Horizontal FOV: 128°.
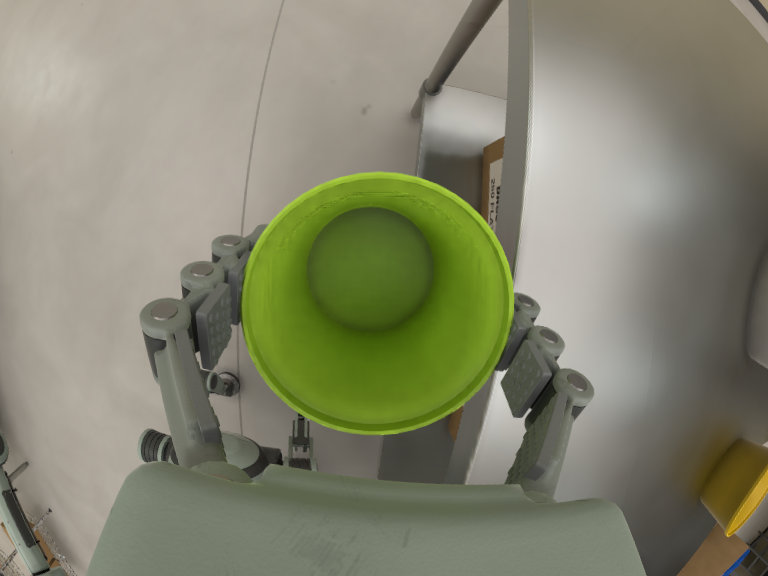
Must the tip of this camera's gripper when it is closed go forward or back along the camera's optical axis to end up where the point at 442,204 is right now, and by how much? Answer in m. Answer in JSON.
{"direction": "back", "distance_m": 0.033}

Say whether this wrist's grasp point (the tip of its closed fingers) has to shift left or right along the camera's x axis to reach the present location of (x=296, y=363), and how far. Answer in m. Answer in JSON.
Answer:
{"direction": "left", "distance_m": 0.035}

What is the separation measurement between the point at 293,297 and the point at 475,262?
3.50 inches

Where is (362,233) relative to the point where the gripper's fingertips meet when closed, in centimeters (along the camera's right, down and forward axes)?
(-1.0, -2.6, 4.6)

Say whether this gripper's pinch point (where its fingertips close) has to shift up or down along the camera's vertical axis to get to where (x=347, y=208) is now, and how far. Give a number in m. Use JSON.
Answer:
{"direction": "up", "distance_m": 0.036}

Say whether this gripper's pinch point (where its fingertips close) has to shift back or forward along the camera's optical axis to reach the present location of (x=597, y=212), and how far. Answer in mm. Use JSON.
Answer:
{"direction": "forward", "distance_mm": 61}

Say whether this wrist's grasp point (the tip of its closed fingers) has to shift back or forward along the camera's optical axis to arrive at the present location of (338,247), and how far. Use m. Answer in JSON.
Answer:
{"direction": "forward", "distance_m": 0.047}

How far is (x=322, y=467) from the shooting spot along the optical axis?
47.66 inches

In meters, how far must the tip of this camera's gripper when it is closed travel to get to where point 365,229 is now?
0.05

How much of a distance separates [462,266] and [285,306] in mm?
83

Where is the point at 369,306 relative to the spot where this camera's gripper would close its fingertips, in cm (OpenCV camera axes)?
(-0.6, 1.6, 5.7)

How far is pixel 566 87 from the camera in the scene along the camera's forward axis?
19.2 centimetres

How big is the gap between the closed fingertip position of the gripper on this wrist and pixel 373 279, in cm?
5.3

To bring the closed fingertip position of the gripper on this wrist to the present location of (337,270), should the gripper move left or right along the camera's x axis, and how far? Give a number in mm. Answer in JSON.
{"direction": "left", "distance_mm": 25}

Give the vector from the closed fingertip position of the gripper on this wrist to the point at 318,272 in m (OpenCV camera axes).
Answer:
(-0.036, -0.004, 0.049)

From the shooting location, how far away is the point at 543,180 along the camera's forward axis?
0.20 metres

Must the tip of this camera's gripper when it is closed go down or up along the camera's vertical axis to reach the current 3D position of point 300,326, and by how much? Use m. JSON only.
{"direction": "down", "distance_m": 0.024}

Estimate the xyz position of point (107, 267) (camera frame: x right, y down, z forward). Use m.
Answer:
(-1.031, -0.076, 0.997)

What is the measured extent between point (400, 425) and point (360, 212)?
0.12 metres

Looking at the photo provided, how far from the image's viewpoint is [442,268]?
0.613 feet
